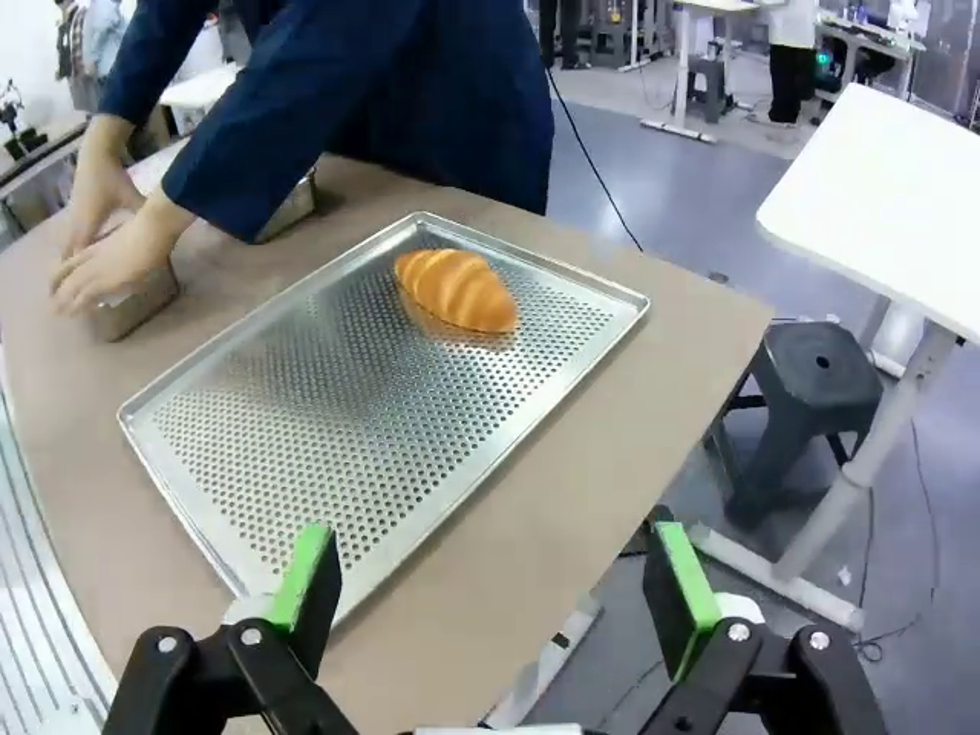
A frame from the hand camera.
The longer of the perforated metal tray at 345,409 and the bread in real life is the perforated metal tray.
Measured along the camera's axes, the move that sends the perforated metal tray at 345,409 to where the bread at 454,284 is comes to 8 cm to the right, 11 cm up and 4 cm forward.
